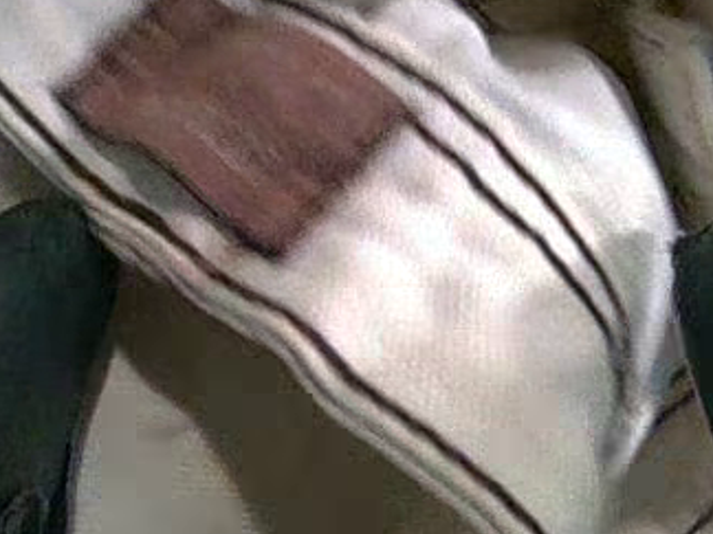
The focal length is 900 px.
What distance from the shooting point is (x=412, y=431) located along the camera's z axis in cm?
8.4

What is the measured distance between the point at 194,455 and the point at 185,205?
2.8cm

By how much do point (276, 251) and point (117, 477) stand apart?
3.0 cm

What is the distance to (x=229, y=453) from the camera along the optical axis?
0.331ft

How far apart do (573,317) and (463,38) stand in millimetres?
35

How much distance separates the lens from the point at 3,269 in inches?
3.12

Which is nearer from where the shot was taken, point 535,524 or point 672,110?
point 535,524

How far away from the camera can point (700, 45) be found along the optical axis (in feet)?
0.38

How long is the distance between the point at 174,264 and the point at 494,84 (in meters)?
0.04

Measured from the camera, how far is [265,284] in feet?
0.29

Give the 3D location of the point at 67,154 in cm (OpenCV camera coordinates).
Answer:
(-3.1, -1.2, 9.3)

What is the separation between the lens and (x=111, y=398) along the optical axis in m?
0.10

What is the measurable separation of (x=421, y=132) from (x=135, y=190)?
0.103 feet

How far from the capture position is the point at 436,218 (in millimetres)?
96

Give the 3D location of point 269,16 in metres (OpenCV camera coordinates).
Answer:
(-0.010, -0.029, 0.102)

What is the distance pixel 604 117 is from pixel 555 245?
0.02 meters

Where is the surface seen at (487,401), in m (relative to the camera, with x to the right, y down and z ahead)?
(0.013, 0.013, 0.088)

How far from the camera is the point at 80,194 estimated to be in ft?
0.30

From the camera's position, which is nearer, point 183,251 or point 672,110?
point 183,251

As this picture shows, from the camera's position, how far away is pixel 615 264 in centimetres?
10.9
